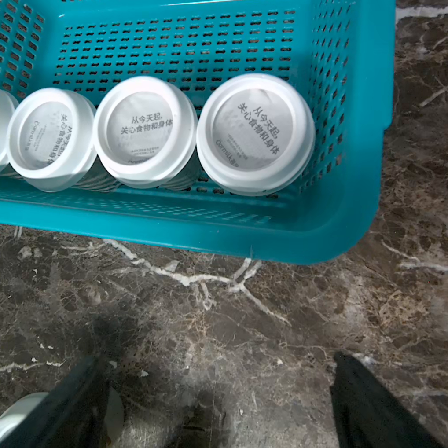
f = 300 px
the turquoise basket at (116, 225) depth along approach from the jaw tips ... 2.9 inches.
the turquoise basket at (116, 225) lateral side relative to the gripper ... Left.
